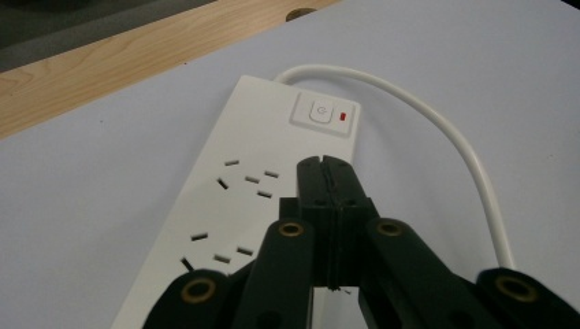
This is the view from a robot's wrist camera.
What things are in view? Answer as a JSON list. ["white power strip", "white cable", "black gripper", "pale tabletop", "wooden edge"]
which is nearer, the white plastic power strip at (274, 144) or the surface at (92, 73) The white plastic power strip at (274, 144).
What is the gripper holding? The gripper doesn't appear to be holding anything.
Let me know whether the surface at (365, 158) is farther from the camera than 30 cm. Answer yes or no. No.
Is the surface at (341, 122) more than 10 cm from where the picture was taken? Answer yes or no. Yes.
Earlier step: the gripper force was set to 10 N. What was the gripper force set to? The gripper force was set to 10 N.
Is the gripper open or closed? It looks closed.
